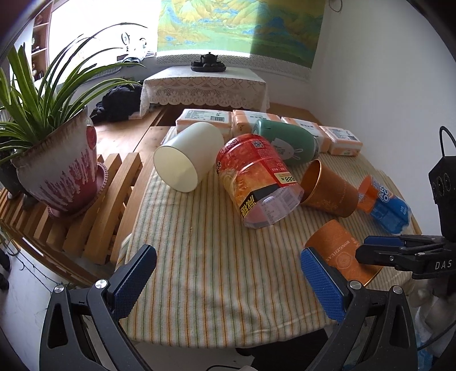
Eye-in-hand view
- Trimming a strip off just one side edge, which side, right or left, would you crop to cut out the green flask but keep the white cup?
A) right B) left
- A
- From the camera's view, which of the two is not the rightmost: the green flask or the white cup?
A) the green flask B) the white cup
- B
